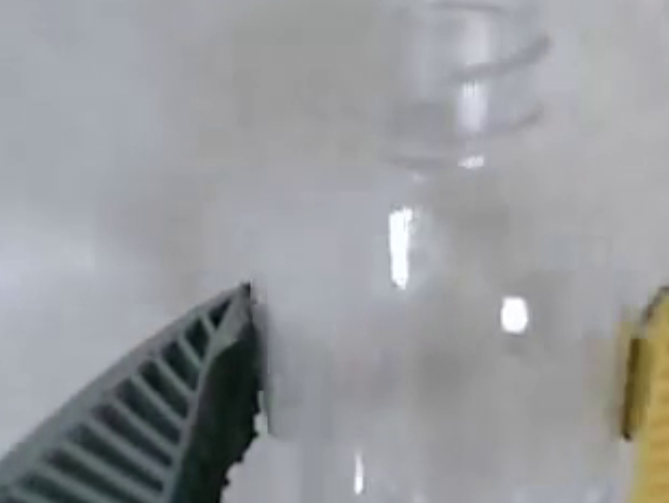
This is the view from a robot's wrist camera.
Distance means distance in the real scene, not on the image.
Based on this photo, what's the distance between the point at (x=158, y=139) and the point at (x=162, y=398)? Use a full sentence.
The straight-line distance between the point at (x=158, y=139) and the point at (x=162, y=398) is 0.036 m.
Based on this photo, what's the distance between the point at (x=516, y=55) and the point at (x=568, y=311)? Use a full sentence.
The straight-line distance between the point at (x=516, y=55) and the point at (x=568, y=311) is 0.036 m.
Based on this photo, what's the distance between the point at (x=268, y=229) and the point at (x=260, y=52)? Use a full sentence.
The straight-line distance between the point at (x=268, y=229) and the point at (x=260, y=52) is 0.025 m.
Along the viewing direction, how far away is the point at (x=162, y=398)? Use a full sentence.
Measured from the camera, the point at (x=162, y=398) is 0.110 m away.
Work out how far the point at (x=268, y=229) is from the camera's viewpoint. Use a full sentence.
The point at (x=268, y=229) sits 0.133 m from the camera.
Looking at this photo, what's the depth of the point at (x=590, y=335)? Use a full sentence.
Looking through the camera, the point at (x=590, y=335) is about 0.135 m away.
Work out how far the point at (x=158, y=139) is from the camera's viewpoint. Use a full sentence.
The scene depth at the point at (x=158, y=139) is 0.128 m.
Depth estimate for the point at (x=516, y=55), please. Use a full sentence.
From where the picture was taken, the point at (x=516, y=55) is about 0.122 m away.
